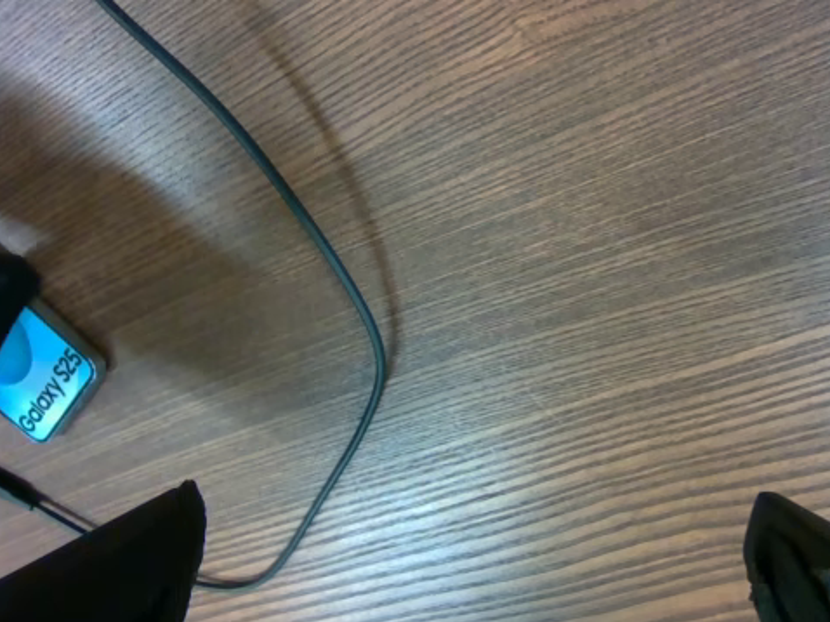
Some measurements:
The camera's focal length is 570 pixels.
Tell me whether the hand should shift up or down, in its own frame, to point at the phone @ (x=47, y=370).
down
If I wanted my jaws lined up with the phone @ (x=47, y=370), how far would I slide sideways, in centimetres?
19.4 centimetres to the left
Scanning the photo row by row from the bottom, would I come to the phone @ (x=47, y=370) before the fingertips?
no
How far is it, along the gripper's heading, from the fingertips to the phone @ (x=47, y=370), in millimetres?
144 millimetres
